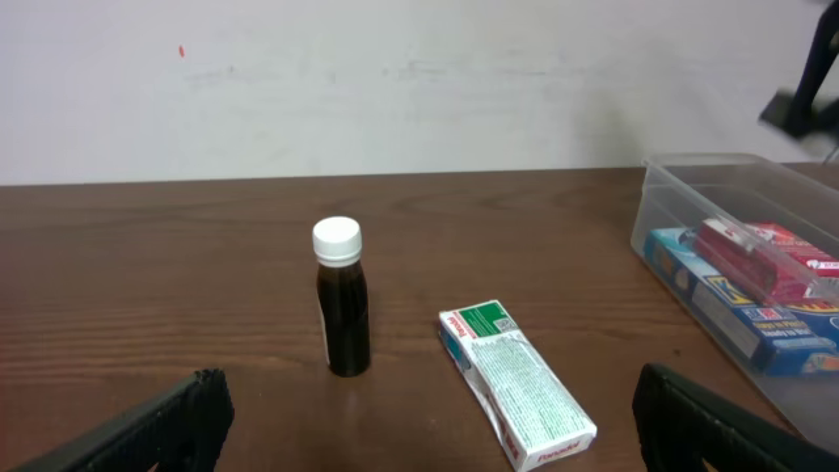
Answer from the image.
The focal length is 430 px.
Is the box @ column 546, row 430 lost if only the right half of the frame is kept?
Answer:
No.
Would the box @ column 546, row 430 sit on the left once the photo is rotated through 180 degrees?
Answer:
Yes.
